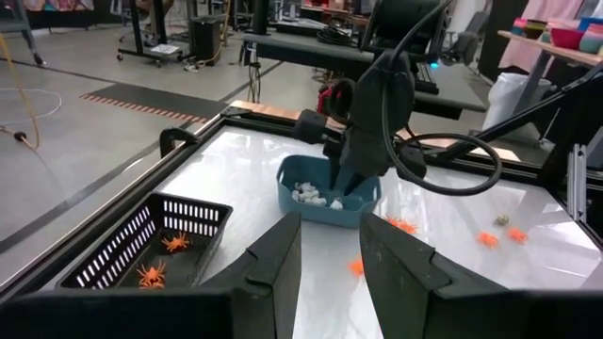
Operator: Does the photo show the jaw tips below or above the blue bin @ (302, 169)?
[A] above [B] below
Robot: B
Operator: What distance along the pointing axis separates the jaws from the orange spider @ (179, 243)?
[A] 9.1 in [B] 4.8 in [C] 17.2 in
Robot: A
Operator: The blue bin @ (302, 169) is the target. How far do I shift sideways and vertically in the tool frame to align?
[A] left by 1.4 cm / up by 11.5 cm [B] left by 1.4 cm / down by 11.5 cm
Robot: B
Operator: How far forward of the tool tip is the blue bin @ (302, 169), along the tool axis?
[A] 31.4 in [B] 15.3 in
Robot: B
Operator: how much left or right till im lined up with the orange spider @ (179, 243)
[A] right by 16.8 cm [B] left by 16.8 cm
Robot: B
